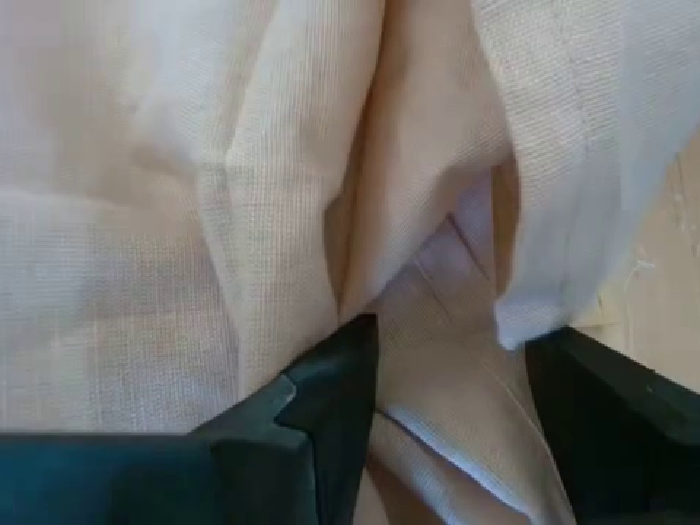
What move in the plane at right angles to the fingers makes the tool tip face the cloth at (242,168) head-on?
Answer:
0.042 m left and 0.041 m up, then it's aligned.
